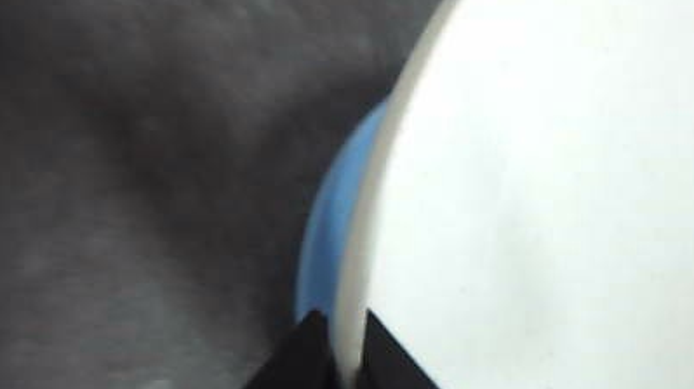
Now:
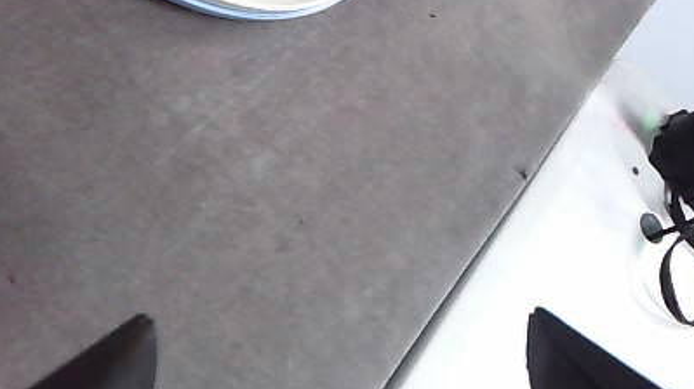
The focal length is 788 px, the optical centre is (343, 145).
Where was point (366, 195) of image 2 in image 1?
out of view
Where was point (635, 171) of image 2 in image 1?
out of view
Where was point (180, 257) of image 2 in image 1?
out of view
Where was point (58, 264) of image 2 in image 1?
out of view
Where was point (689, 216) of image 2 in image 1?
out of view
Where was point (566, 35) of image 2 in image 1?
out of view
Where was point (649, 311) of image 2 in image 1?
out of view
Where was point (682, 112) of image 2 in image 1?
out of view
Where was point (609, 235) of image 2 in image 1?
out of view
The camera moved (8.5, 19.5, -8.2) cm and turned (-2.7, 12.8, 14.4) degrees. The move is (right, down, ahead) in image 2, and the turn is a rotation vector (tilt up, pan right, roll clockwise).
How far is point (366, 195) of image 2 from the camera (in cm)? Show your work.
In image 1: out of view, so can't triangulate
Depth ≈ 39.6 cm
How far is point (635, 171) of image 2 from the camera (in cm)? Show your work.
In image 1: out of view, so can't triangulate
Depth ≈ 51.1 cm
